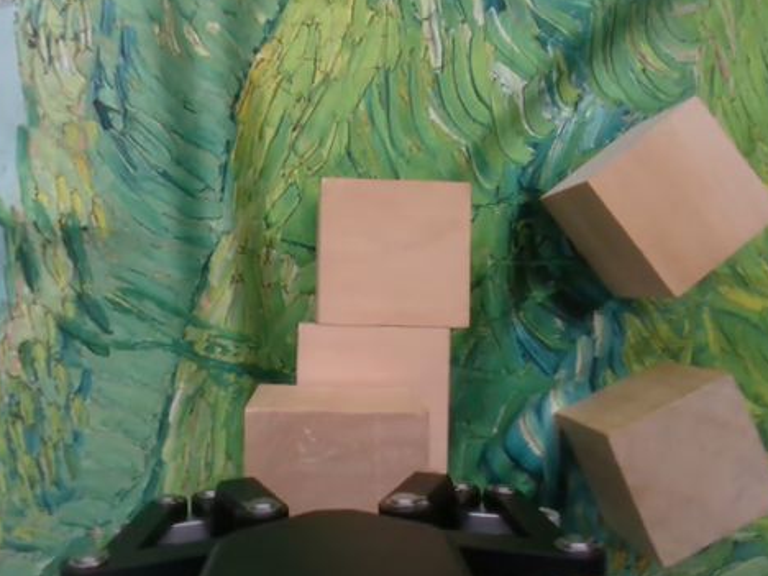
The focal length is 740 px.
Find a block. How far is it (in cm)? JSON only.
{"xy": [672, 457], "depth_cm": 29.7}
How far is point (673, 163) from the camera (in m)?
0.30
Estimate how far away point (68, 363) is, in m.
0.34
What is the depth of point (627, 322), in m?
0.35
